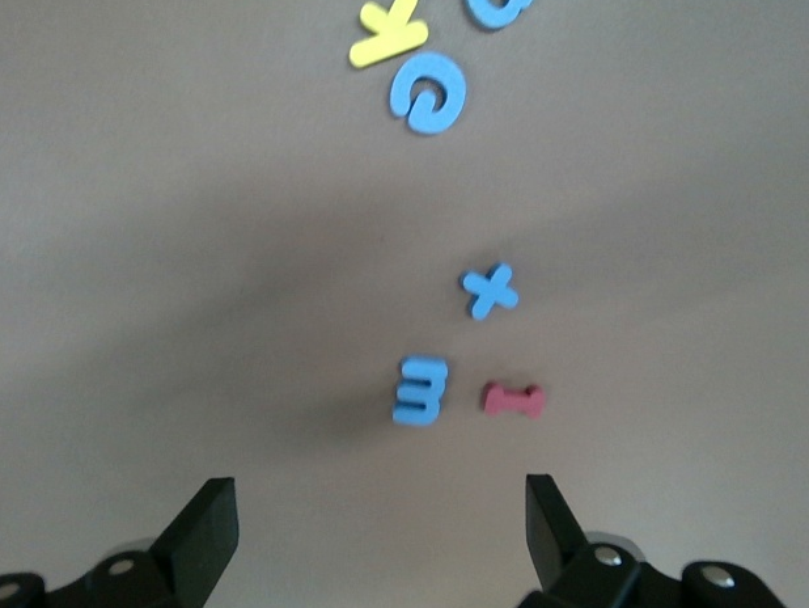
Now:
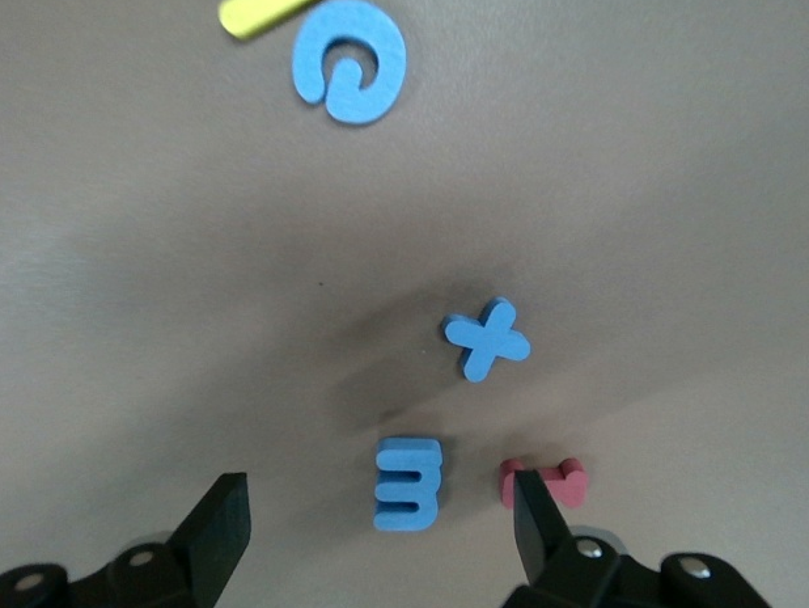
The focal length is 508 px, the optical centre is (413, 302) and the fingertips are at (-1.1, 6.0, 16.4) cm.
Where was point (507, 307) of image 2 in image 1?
[506, 268]
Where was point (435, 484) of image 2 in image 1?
[440, 392]
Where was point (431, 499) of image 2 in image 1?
[435, 403]
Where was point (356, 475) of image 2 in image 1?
[383, 379]
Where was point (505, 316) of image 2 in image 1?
[505, 275]
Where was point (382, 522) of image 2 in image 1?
[399, 416]
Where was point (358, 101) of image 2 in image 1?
[429, 119]
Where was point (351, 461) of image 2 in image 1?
[381, 369]
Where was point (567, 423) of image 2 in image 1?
[536, 358]
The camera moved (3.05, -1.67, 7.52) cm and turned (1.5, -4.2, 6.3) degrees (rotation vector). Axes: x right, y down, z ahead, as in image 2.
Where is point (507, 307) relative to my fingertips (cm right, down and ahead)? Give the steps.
In image 1: (506, 268)
Lens distortion: small
Without the rotation = (506, 268) rotated by (-1.5, 4.2, -6.3) degrees = (541, 269)
Disparity in y = 269 - 307 = -38 px
Pixels from centre = 269 - 302 = -33 px
Depth = (focal length * move down - pixels from centre * move ahead) / disparity = (508 * (-1.67) - (-33) * 7.52) / (-38) = (-848.36 - (-248.16)) / (-38) = -600.2 / (-38) = 15.8 cm
Right of the camera = (x - centre x) * depth / focal length = (507 - 413) * 15.8 / 508 = 2.9 cm
Down from the camera = (y - centre y) * depth / focal length = (307 - 302) * 15.8 / 508 = 0.2 cm
Offset = (right, down, depth) - fingertips = (2.9, 0.2, 15.8) - (-1.1, 6.0, 16.4) = (4.0, -5.8, -0.6) cm
Between the fingers? no
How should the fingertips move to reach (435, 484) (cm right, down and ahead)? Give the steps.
In image 1: (440, 392)
Lens distortion: small
Without the rotation = (440, 392) rotated by (-1.5, 4.2, -6.3) degrees = (488, 401)
Disparity in y = 401 - 484 = -83 px
Pixels from centre = 401 - 302 = 99 px
Depth = (focal length * move down - pixels from centre * move ahead) / disparity = (508 * (-1.67) - 99 * 7.52) / (-83) = (-848.36 - 744.48) / (-83) = -1592.84 / (-83) = 19.2 cm
Right of the camera = (x - centre x) * depth / focal length = (435 - 413) * 19.2 / 508 = 0.8 cm
Down from the camera = (y - centre y) * depth / focal length = (484 - 302) * 19.2 / 508 = 6.9 cm
Offset = (right, down, depth) - fingertips = (0.8, 6.9, 19.2) - (-1.1, 6.0, 16.4) = (1.9, 0.9, 2.8) cm
Between the fingers? no
